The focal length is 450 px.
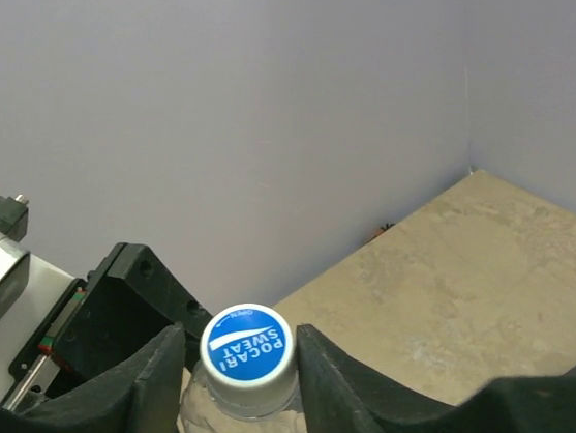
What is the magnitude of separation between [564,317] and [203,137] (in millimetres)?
543

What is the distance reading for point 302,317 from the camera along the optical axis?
0.754 meters

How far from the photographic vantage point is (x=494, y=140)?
2.675 ft

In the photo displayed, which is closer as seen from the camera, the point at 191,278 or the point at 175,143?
the point at 175,143

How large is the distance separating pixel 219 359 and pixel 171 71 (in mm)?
491

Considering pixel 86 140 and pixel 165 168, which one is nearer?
pixel 86 140

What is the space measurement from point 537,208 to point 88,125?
0.706 m

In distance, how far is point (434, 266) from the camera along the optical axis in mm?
751

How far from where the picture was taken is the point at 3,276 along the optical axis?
14.2cm

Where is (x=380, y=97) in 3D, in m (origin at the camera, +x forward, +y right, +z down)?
(0.723, 0.142, -0.185)

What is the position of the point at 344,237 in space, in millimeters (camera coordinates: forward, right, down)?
(828, 100, 39)

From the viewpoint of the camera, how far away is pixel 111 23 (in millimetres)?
495

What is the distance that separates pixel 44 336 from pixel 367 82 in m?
0.619

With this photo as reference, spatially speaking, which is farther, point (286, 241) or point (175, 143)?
point (286, 241)

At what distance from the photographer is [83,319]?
0.621 feet

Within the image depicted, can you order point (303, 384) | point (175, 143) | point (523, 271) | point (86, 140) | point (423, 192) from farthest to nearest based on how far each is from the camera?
point (423, 192) > point (523, 271) > point (175, 143) > point (86, 140) > point (303, 384)

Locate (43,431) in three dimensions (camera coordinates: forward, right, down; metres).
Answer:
(0.044, -0.026, 0.022)

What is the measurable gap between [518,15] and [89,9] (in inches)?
22.58

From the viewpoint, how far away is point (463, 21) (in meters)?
0.735

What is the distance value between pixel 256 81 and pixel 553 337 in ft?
1.702

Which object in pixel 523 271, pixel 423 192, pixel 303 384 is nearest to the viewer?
pixel 303 384

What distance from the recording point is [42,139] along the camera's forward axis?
1.683ft

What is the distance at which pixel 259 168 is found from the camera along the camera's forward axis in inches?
26.61
